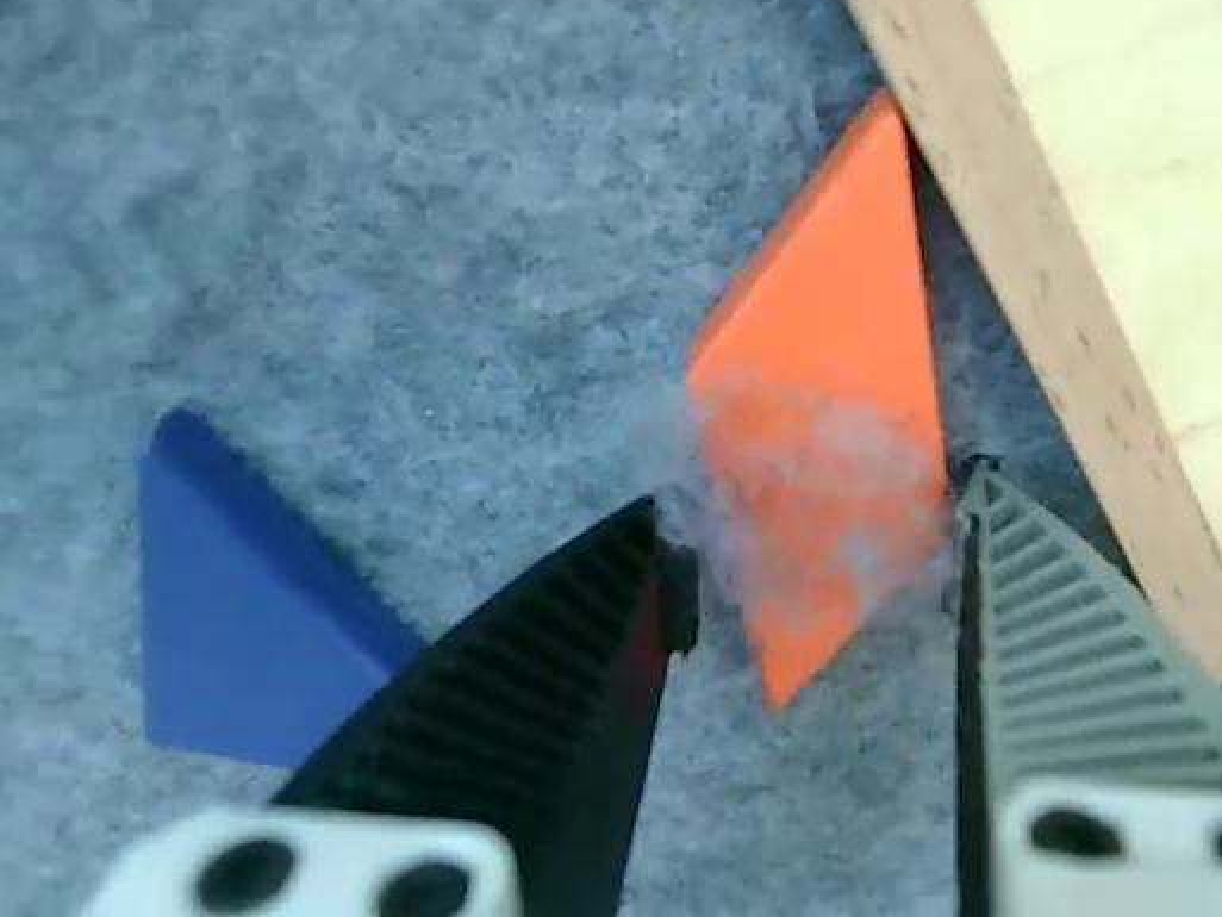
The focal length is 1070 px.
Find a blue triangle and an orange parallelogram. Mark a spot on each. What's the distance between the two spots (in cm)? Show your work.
Blue triangle: pixel (267, 644), depth ≈ 12.1 cm
Orange parallelogram: pixel (813, 382), depth ≈ 10.5 cm
Gap across the image ≈ 6.7 cm
Depth gap = 12.1 − 10.5 = 1.6 cm
Total distance = √(gap across the image² + depth gap²) = √(6.7² + 1.6²) = 6.9 cm
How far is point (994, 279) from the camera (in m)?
0.099
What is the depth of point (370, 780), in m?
0.081
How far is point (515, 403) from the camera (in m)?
0.116
